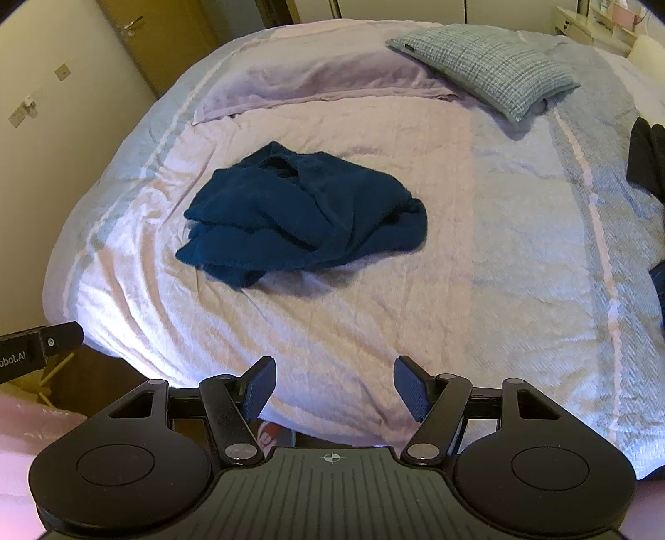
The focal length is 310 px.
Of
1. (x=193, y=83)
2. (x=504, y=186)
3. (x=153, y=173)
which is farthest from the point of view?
(x=193, y=83)

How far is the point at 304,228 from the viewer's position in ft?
1.496

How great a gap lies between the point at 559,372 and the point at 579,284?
0.470ft

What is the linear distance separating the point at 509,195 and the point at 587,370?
0.305m

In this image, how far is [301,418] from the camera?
1.193 feet

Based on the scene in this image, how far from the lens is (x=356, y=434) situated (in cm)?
34.3

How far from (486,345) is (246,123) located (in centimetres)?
74.4

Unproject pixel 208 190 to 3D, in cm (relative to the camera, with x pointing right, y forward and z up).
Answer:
(-25.7, 57.6, 20.2)

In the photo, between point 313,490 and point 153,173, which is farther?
point 153,173

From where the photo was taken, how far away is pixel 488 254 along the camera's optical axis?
402 mm

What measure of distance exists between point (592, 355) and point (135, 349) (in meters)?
0.729

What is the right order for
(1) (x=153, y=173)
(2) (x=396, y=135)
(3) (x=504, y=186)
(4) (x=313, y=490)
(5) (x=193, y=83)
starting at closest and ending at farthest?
1. (4) (x=313, y=490)
2. (3) (x=504, y=186)
3. (2) (x=396, y=135)
4. (1) (x=153, y=173)
5. (5) (x=193, y=83)

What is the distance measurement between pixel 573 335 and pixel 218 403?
422 millimetres

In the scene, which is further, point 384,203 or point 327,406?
point 384,203

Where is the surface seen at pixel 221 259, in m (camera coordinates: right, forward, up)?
(-0.180, 0.470, 0.048)

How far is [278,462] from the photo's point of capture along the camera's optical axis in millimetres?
55

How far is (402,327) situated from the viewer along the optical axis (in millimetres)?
383

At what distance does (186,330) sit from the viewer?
444 mm

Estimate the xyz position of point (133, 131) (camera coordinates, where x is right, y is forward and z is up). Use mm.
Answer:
(-746, 866, 588)

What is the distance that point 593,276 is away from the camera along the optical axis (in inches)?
13.83

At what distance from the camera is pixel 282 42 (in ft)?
2.526

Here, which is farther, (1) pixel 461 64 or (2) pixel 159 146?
(2) pixel 159 146

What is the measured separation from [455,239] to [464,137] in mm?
284
